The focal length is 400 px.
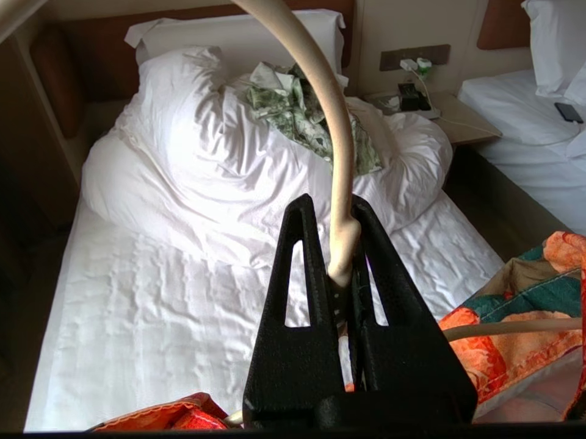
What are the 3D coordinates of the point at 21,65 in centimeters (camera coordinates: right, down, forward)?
(-82.6, -46.8, 118.8)

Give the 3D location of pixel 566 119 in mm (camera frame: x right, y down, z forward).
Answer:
(1137, -418, 1637)

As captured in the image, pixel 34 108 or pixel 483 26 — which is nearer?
pixel 34 108

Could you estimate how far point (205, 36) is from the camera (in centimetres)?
133.2

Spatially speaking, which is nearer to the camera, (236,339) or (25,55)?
(236,339)

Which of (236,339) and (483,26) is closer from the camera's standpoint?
(236,339)

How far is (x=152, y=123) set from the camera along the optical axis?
1048 mm

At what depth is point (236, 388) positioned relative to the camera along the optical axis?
81.6cm

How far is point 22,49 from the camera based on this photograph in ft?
3.89

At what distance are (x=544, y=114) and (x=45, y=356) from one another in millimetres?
1986

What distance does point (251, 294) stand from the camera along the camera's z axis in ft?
3.31

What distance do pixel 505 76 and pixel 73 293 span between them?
86.23 inches

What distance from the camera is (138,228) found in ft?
3.80

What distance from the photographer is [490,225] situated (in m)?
2.02

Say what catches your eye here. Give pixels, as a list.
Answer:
- thin cream-white wire hanger (332, 122)

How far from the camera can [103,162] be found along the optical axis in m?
1.18

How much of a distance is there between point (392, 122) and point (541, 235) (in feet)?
2.98

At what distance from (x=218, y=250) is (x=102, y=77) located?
0.95 metres
